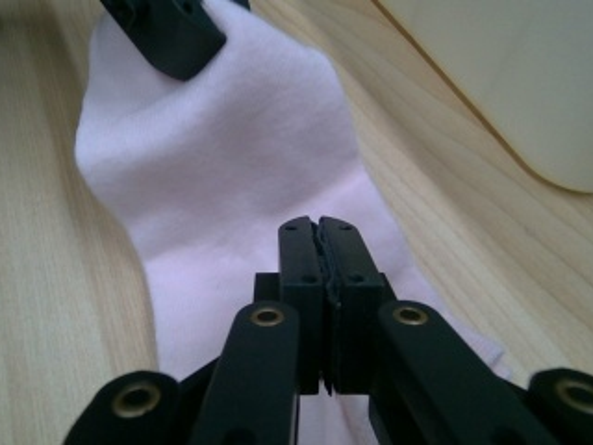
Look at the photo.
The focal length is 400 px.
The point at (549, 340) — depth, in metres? 0.132
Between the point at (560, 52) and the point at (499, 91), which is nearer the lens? point at (560, 52)
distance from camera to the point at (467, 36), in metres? 0.170
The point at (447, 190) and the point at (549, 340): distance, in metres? 0.062
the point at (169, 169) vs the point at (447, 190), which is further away point at (447, 190)
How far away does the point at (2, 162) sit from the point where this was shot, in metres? 0.150
